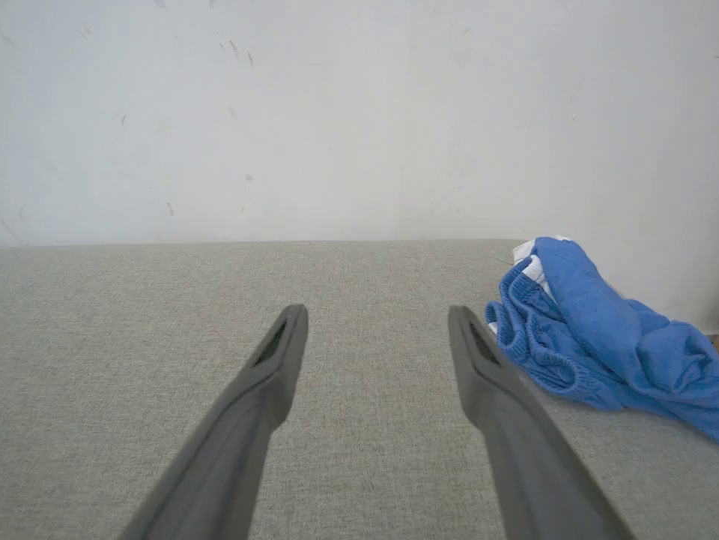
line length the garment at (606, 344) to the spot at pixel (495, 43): 40.7 cm
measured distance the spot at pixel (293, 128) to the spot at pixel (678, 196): 62.1 cm
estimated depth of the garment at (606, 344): 23.1 cm
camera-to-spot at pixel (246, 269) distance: 38.3 cm
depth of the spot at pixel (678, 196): 56.7 cm
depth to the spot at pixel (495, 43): 45.6 cm
